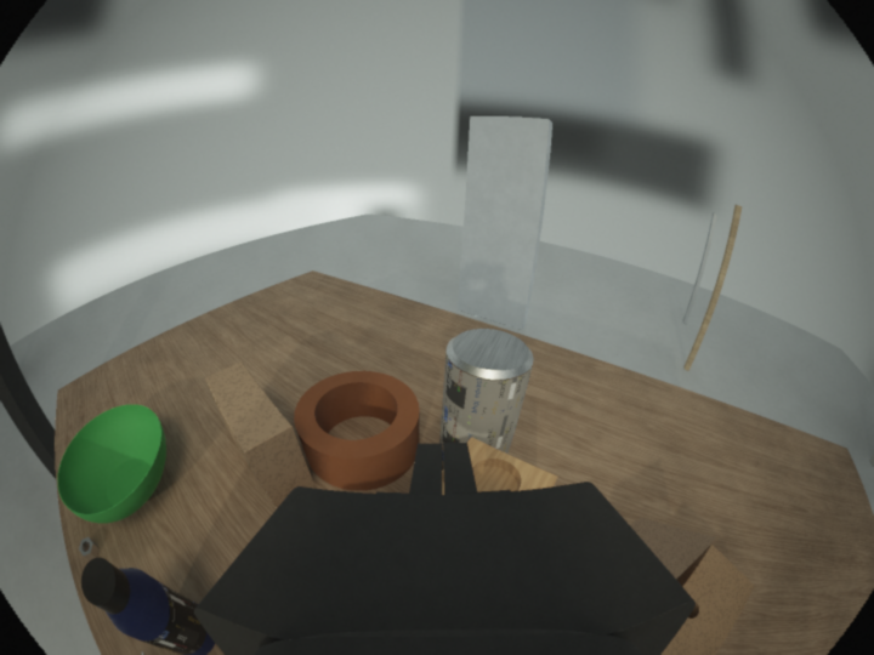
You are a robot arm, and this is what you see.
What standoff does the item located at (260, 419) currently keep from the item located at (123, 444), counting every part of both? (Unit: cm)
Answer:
7
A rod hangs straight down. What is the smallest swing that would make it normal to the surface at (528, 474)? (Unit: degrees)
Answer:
0
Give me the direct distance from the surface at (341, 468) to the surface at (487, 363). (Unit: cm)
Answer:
14
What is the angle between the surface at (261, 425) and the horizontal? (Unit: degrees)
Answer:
0
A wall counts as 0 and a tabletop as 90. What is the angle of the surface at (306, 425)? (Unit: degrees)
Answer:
90
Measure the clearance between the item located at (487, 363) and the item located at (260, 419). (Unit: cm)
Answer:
12
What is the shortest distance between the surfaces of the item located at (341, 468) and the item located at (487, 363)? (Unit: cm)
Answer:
2
